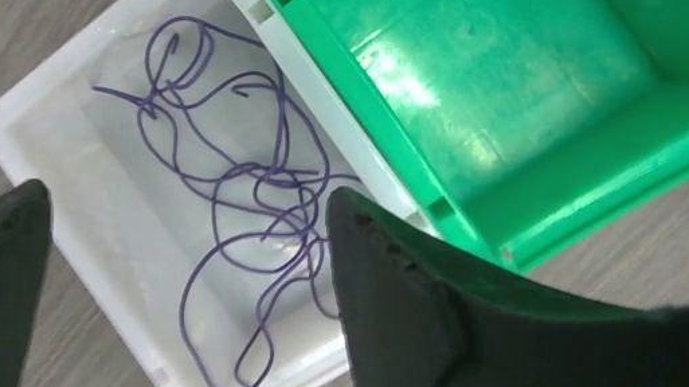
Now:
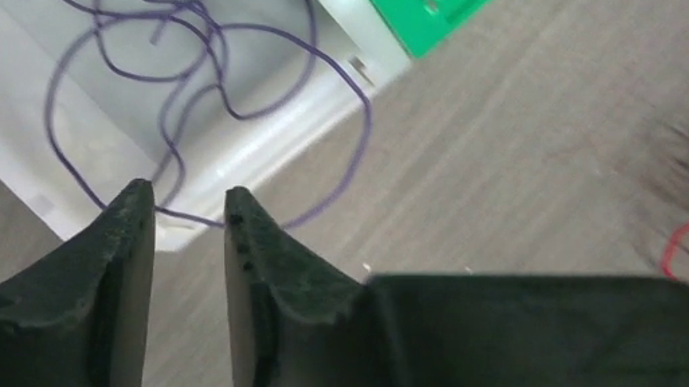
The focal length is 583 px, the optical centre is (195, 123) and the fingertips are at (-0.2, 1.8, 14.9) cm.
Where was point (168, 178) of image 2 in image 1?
[257, 359]
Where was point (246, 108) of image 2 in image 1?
[333, 308]
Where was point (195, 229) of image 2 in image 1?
out of view
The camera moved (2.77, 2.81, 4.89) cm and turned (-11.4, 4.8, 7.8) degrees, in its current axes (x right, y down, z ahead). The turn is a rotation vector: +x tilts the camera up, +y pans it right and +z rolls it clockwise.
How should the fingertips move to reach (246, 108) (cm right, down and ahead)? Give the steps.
Same point in image 1: (333, 308)
Lens distortion: small
Corrected for the turn = (333, 308) rotated by (11.4, -4.8, -7.8) degrees = (293, 169)
Disparity in y = 169 - 108 = 61 px
Pixels from centre = 169 - 123 = 46 px
Depth = (focal length * move down - pixels from centre * move ahead) / disparity = (583 * 2.81 - 46 * 4.89) / 61 = (1638.23 - 224.94) / 61 = 1413.29 / 61 = 23.2 cm
Right of the camera = (x - centre x) * depth / focal length = (246 - 195) * 23.2 / 583 = 2.0 cm
Down from the camera = (y - centre y) * depth / focal length = (108 - 123) * 23.2 / 583 = -0.6 cm
Offset = (right, down, depth) - fingertips = (2.0, -0.6, 23.2) - (-0.2, 1.8, 14.9) = (2.2, -2.4, 8.3) cm
Between the fingers? no
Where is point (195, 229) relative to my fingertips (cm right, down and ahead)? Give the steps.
Same point in image 1: out of view, so can't triangulate
Depth ~ 23.1 cm
Right of the camera = (x - centre x) * depth / focal length = (195 - 195) * 23.1 / 583 = 0.0 cm
Down from the camera = (y - centre y) * depth / focal length = (229 - 123) * 23.1 / 583 = 4.2 cm
Offset = (right, down, depth) - fingertips = (0.0, 4.2, 23.1) - (-0.2, 1.8, 14.9) = (0.2, 2.4, 8.2) cm
Between the fingers? no
